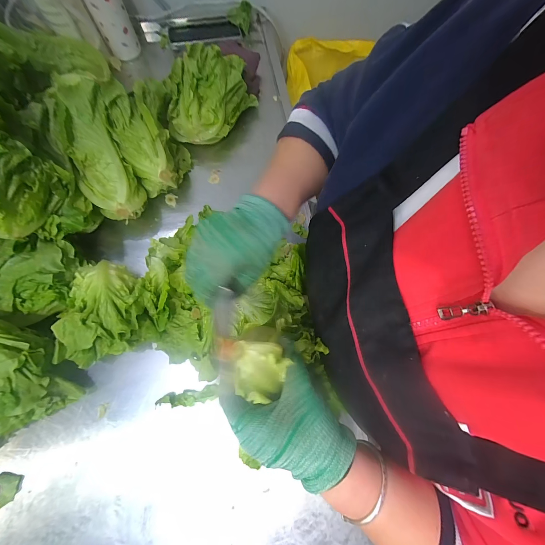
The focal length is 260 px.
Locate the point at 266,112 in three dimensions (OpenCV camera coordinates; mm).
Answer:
(-14, -361, 578)

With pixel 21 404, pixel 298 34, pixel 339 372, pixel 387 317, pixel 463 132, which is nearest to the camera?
pixel 463 132

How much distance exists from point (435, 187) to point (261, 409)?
0.707 feet

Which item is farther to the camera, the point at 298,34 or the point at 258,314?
the point at 298,34

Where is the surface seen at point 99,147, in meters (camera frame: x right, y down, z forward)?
(-0.274, -0.198, 0.405)

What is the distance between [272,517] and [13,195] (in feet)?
1.874

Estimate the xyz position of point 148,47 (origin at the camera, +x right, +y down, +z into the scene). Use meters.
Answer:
(-0.298, -0.540, 0.614)

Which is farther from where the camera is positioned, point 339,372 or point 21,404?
point 21,404

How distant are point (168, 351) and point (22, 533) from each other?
1.021ft

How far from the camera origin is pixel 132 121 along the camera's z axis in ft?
1.377

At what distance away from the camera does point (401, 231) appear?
20.2cm

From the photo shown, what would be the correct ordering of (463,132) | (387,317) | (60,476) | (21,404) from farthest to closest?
(60,476) → (21,404) → (387,317) → (463,132)

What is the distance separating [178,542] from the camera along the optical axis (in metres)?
0.368

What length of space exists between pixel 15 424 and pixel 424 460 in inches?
18.65

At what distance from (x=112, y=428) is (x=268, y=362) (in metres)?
0.361

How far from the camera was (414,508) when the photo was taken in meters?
0.210

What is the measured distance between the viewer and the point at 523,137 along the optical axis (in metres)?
0.136

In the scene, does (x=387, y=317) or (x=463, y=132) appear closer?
(x=463, y=132)

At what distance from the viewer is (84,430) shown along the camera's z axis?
401mm

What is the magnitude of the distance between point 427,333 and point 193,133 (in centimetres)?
49.4

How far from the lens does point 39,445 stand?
15.40 inches

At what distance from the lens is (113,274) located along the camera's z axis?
15.63 inches

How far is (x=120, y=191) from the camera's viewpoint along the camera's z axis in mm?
412
